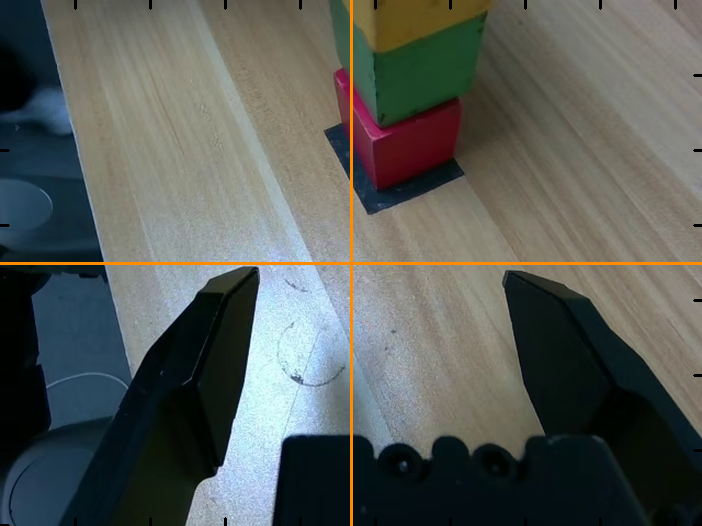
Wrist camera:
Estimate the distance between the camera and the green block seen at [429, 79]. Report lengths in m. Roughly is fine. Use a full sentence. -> The green block seen at [429, 79] lies at roughly 0.16 metres from the camera.
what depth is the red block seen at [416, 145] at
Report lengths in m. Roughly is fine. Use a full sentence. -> Measured from the camera, the red block seen at [416, 145] is 0.18 metres away.
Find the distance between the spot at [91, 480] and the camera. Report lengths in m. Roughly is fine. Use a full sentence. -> Along the camera's viewing axis, the spot at [91, 480] is 0.06 metres out.
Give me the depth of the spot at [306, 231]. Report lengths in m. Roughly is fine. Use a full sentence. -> The scene depth at the spot at [306, 231] is 0.20 metres.
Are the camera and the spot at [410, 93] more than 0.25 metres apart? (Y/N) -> N.
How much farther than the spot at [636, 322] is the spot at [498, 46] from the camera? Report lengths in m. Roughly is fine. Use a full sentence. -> Taking the spot at [636, 322] as the reference, the spot at [498, 46] is farther away by 0.07 metres.
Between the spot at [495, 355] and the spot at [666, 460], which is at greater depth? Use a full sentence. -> Comparing how far the spot at [495, 355] and the spot at [666, 460] are from the camera, the farther is the spot at [495, 355].
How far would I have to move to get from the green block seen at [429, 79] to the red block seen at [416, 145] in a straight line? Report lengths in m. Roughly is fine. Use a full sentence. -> The actual distance between the green block seen at [429, 79] and the red block seen at [416, 145] is close to 0.03 metres.
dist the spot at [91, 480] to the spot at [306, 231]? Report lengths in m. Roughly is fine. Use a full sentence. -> Measured in 3D, the distance from the spot at [91, 480] to the spot at [306, 231] is 0.15 metres.
